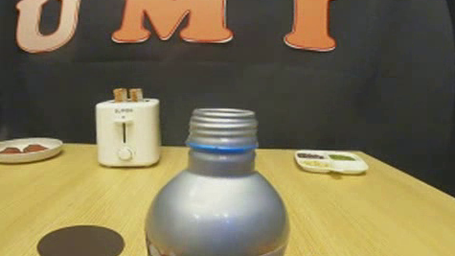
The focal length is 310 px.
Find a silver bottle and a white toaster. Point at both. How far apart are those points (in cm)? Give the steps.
Silver bottle: at (216, 243), depth: about 13.4 cm
White toaster: at (128, 130), depth: about 63.1 cm
Offset across the image: about 20.0 cm
Depth offset = 63.1 - 13.4 = 49.7 cm
Straight-line distance = sqrt(offset across the image^2 + depth offset^2) = sqrt(20.0^2 + 49.7^2) = 53.6 cm
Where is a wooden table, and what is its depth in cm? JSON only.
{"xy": [399, 233], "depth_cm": 35.6}
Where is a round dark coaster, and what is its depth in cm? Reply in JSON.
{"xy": [79, 245], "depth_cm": 31.5}
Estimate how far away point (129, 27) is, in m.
0.81
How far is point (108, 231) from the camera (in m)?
0.36
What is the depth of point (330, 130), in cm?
87.3
